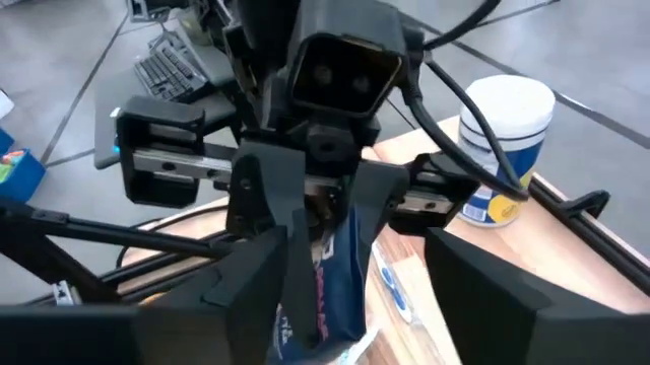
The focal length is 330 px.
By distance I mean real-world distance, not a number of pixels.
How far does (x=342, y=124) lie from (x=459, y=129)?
1.110ft

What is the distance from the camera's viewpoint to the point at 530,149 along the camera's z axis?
16.52 inches

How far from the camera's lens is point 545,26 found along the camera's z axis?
2.838m

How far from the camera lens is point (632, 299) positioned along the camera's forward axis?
413 millimetres

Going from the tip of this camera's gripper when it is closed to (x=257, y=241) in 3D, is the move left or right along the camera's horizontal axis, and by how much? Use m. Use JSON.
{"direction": "left", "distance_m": 0.029}

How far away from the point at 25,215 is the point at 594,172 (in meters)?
2.131

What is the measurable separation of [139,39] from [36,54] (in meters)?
1.667

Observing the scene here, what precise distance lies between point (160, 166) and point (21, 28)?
721.3 cm

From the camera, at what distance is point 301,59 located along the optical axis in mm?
143

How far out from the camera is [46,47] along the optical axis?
4.534 metres

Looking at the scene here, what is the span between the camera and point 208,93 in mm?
892

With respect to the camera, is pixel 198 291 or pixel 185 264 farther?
pixel 185 264

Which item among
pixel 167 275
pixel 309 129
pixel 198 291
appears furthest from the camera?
pixel 167 275

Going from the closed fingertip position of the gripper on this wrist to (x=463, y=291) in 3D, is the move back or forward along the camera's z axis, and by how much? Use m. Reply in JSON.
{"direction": "back", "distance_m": 0.028}

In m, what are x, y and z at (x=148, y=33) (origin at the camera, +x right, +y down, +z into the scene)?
(-2.208, -1.879, 4.080)

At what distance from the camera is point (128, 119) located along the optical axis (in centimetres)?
14.1

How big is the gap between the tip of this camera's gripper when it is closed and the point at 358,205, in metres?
0.041

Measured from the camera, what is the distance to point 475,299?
0.249ft

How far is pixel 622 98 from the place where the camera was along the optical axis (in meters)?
2.007

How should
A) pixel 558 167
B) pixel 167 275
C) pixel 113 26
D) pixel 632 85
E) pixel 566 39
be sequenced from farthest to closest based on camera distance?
pixel 113 26 > pixel 566 39 > pixel 632 85 > pixel 558 167 > pixel 167 275

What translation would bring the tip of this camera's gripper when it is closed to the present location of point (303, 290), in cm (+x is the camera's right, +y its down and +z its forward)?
(-1.9, 2.0, 1.1)

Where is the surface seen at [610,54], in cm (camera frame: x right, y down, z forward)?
(205.5, -93.9, 235.8)

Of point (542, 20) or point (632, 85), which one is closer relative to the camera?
point (632, 85)

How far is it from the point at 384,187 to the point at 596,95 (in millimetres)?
2616

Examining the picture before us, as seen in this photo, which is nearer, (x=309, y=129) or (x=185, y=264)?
(x=309, y=129)

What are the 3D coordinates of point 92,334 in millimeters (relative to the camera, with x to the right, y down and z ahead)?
(-26, 17, 36)

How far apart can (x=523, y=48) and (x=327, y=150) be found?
3.160m
